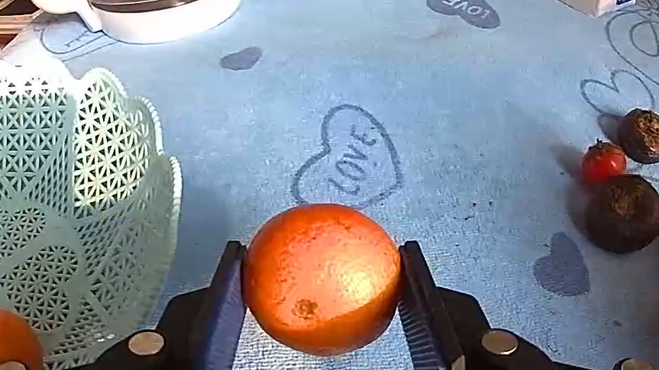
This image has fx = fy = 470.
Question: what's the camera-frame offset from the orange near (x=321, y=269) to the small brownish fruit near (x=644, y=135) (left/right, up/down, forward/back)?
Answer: 203 millimetres right / 30 millimetres up / 143 millimetres forward.

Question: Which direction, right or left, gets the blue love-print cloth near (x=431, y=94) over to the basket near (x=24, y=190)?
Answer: Left.

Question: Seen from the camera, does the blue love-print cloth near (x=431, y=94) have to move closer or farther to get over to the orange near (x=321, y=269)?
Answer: Closer.

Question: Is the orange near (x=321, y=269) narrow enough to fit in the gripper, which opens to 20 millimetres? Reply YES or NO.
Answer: NO.

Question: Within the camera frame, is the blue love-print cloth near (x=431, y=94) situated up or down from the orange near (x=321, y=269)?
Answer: Up.

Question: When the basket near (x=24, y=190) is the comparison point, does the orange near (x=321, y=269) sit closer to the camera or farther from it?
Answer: Closer.

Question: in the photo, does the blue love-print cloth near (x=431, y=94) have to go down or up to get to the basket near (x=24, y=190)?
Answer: Down.

